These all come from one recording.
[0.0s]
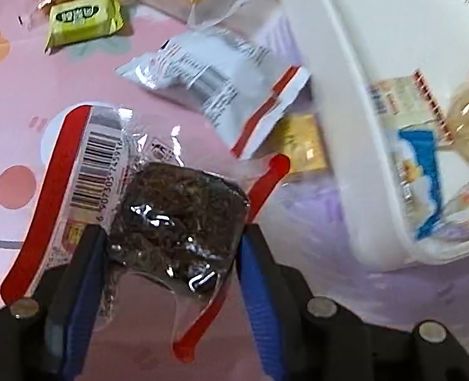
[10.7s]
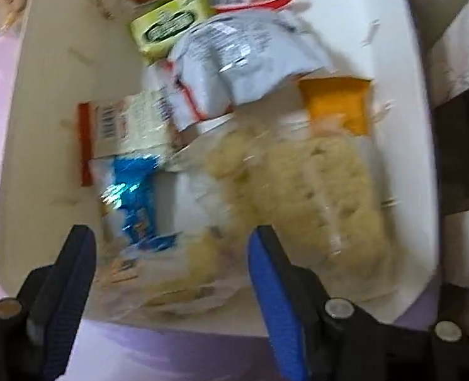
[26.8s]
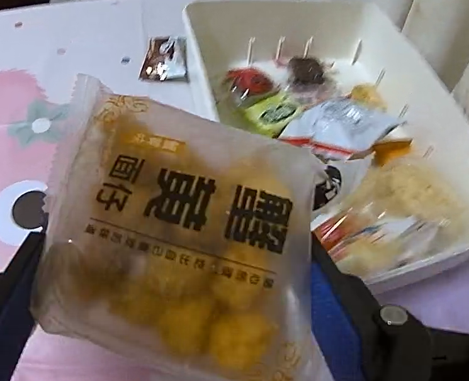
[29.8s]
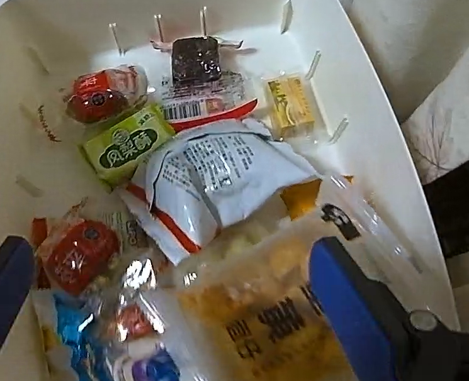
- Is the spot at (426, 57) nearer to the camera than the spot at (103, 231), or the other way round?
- Closer: the spot at (103, 231)
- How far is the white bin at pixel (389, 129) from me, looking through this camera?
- Somewhere near 8.1 inches.
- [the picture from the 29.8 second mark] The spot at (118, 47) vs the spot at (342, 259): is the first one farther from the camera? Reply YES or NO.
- YES
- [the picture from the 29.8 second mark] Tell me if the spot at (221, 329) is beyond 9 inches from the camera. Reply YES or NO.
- NO
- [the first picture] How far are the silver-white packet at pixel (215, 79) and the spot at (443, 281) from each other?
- About 8.5 inches, straight-line.
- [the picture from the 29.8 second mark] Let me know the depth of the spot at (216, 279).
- Looks like 7.0 inches.
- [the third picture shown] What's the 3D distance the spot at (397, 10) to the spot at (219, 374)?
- approx 20.4 inches
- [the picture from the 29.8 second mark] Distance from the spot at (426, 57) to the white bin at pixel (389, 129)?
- I get 4.1 inches.
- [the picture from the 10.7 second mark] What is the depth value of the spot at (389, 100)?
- 9.1 inches.
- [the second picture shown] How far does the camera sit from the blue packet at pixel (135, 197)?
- Estimated at 10.1 inches.
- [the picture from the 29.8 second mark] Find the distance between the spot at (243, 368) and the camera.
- Maybe 5.9 inches.
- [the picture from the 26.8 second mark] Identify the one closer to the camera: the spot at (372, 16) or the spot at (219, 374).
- The spot at (219, 374), by the look of it.
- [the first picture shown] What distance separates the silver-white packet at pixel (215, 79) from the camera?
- Approximately 8.8 inches.
